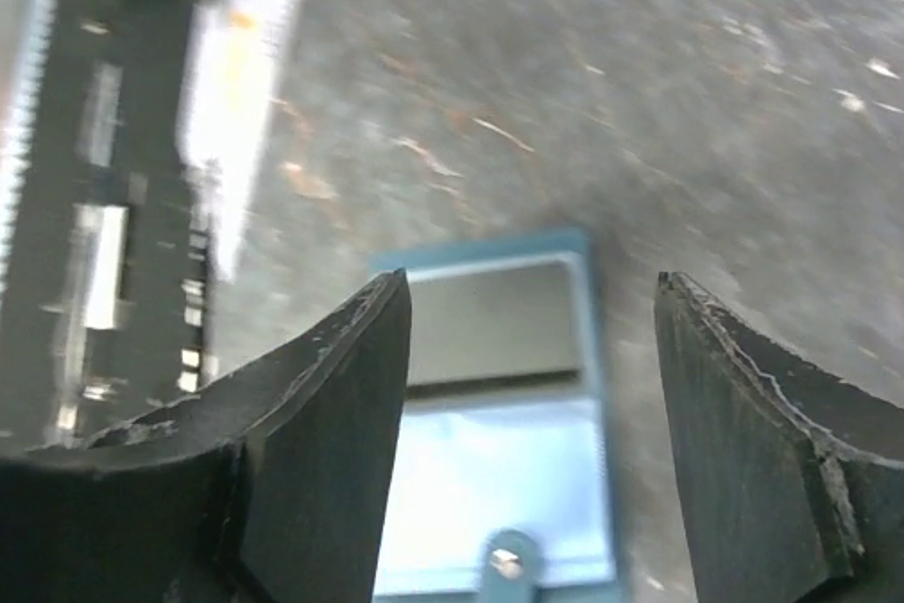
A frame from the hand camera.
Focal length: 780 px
Moving the holder near (502, 414) toward the held card near (242, 74): is that a move to the left or to the right in this view?
Answer:
left
In terms of distance from the camera, is the held card near (242, 74) closer or farther than the holder near (502, 414)?
Answer:
closer
Is the holder near (502, 414) down or up from the held card near (242, 74), going by the image?
Answer:
down
